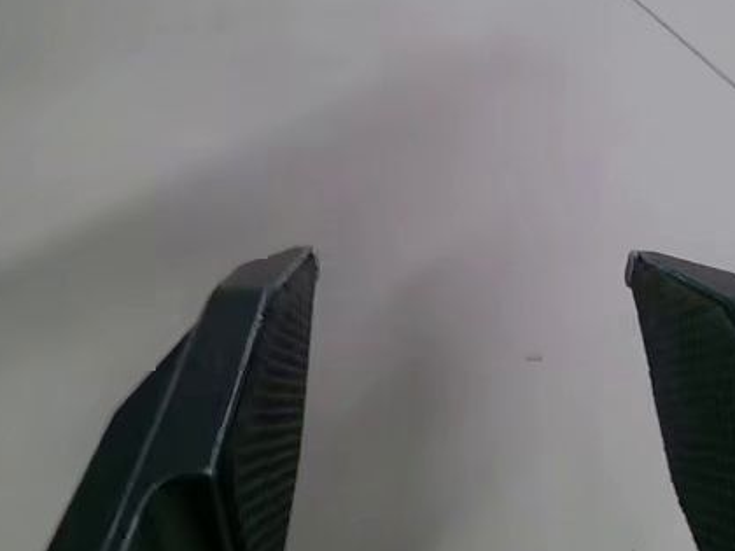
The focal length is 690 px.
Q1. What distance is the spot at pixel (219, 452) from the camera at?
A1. The spot at pixel (219, 452) sits 6.0 cm from the camera.

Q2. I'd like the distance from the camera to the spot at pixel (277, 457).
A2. Seen from the camera, the spot at pixel (277, 457) lies at a depth of 7.5 cm.

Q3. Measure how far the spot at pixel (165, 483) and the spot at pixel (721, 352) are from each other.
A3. The straight-line distance between the spot at pixel (165, 483) and the spot at pixel (721, 352) is 5.7 cm.

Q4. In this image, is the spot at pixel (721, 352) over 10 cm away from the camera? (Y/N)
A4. N

